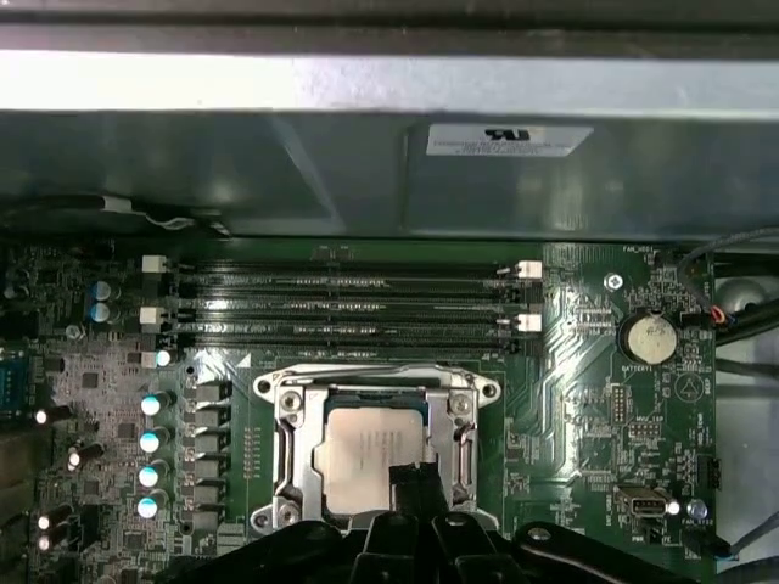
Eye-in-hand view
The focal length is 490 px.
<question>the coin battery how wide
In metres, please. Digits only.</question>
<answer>0.024</answer>
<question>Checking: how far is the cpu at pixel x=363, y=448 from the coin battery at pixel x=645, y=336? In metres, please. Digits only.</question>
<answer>0.124</answer>
